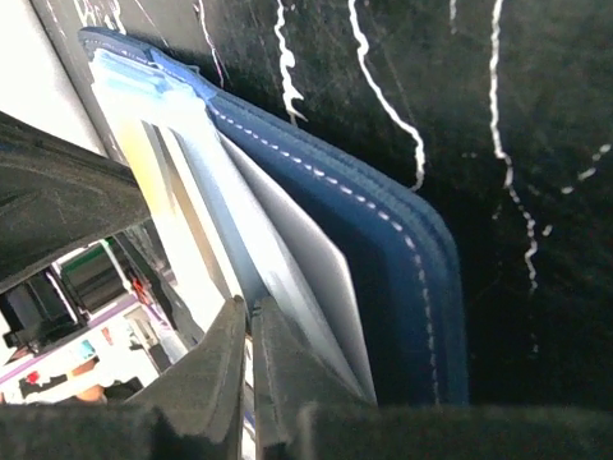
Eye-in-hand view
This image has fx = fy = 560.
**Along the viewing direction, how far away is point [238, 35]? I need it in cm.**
around 9.3 centimeters

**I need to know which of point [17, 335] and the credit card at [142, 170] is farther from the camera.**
point [17, 335]

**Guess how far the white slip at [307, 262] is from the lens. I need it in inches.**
around 3.9 inches

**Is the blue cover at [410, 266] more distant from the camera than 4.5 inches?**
no

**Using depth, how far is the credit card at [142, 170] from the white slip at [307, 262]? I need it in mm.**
around 70 millimeters

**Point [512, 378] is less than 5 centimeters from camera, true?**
no

